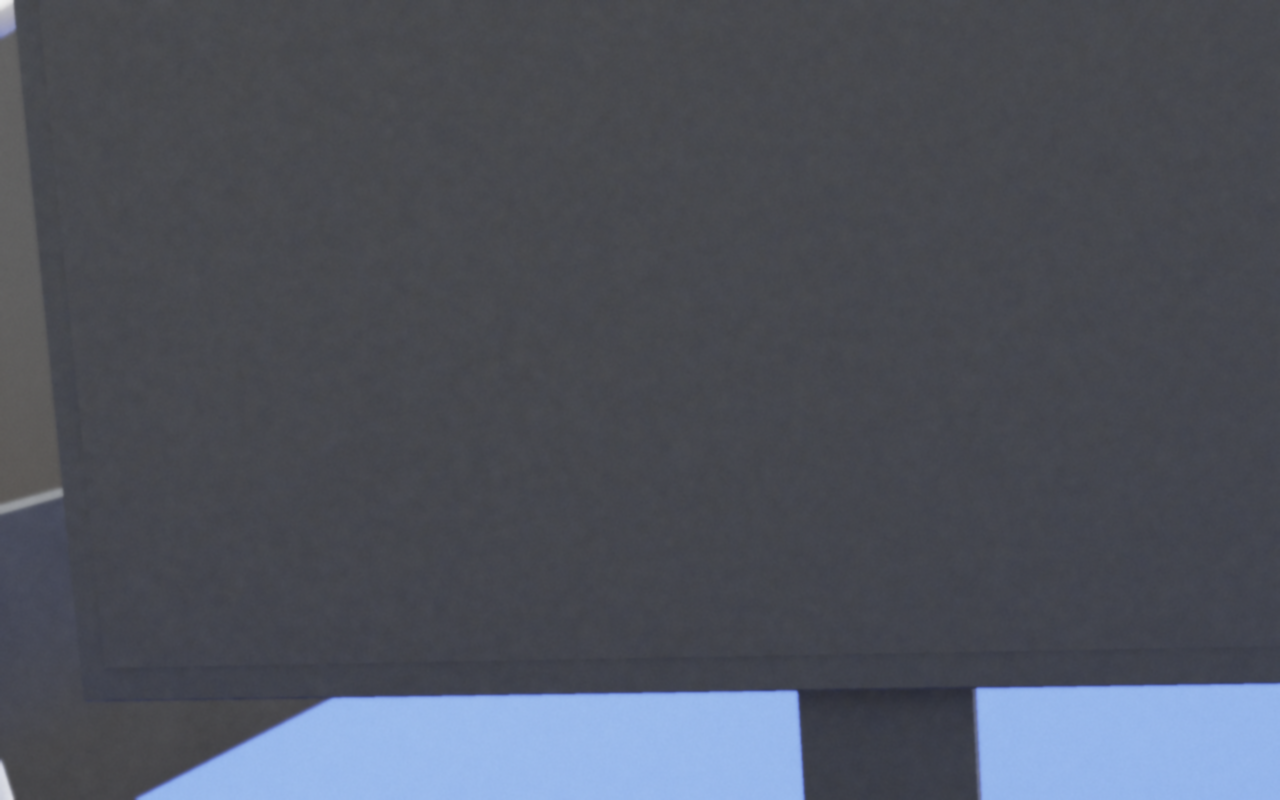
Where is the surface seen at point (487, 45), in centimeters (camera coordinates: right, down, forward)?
(-4.7, -10.9, 66.0)

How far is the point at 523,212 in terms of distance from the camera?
2.182 feet

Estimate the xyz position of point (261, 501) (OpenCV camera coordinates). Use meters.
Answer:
(-0.123, 0.033, 0.695)

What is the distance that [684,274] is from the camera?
0.658m

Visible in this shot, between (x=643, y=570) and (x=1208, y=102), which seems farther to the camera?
(x=643, y=570)

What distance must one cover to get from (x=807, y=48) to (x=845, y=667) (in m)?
0.190

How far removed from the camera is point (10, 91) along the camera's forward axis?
138.37 inches

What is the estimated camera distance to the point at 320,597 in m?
0.695

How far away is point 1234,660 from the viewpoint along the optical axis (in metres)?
0.642

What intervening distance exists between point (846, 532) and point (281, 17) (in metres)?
0.238

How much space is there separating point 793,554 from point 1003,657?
7.1 cm

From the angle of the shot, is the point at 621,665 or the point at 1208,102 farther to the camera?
the point at 621,665

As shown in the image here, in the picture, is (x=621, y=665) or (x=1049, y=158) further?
(x=621, y=665)

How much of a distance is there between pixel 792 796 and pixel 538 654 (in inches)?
12.95

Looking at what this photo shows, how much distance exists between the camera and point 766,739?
3.522 feet

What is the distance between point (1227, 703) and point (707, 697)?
27.2cm

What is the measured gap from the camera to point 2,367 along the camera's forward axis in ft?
11.501

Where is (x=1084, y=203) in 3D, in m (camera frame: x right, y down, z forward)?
(0.131, -0.058, 0.632)

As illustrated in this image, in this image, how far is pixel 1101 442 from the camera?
25.22 inches

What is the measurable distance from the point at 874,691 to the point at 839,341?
112 millimetres

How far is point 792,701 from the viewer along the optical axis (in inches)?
44.93
